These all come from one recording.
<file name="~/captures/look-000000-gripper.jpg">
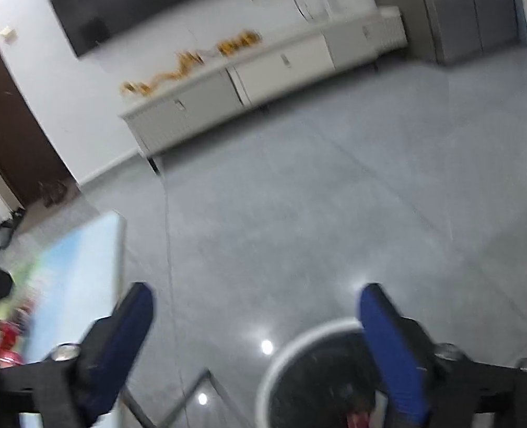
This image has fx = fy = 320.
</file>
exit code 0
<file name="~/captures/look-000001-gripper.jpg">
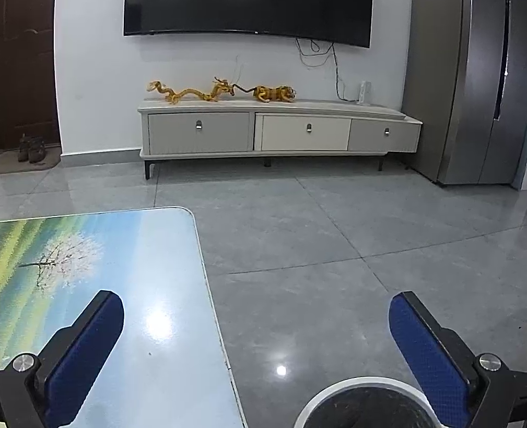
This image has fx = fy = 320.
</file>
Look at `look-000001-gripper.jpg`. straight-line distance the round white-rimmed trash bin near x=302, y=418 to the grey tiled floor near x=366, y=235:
1.08 metres
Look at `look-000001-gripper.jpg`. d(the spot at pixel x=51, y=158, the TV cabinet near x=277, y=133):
1.67 metres
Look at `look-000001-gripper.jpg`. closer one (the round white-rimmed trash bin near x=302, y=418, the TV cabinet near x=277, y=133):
the round white-rimmed trash bin
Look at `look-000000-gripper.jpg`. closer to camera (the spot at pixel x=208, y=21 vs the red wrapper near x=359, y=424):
the red wrapper near x=359, y=424
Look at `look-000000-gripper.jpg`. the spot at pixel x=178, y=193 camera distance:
1.52 metres
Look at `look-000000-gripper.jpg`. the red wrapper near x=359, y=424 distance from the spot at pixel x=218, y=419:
0.33 metres
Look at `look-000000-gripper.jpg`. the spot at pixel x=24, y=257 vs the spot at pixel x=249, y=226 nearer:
the spot at pixel x=249, y=226
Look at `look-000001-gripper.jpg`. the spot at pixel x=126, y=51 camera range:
1.62 metres
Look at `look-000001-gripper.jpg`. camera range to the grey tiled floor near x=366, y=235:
1.38 metres
